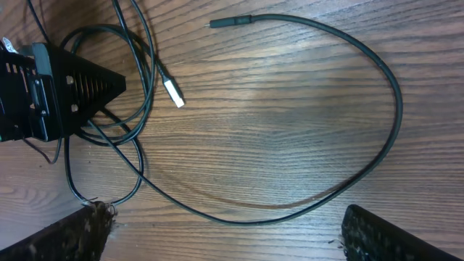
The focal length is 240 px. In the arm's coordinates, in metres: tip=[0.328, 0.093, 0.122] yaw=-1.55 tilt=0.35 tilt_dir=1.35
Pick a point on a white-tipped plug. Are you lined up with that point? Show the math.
White-tipped plug: pixel (172, 93)
Where the gripper would land: (280, 122)
Offset right in the picture ≈ -0.108 m
Offset up in the picture ≈ 0.019 m
Picture right, in the arm's axes = (cos(yaw), sin(yaw)) = (cos(-1.55), sin(-1.55)) = (0.021, -1.000)
Picture up, in the arm's axes = (-sin(yaw), cos(yaw)) = (1.000, 0.021)
Move = offset right · picture right + offset up · picture up = -0.108 · (0.021, -1.000) + 0.019 · (1.000, 0.021) = (0.017, 0.108) m
Target = tip + move = (0.328, 0.093) + (0.017, 0.108) = (0.345, 0.201) m
Length of the move = √(0.017² + 0.108²) = 0.109 m
Lined up (within 0.02 m)? 0.109 ≥ 0.02, so no
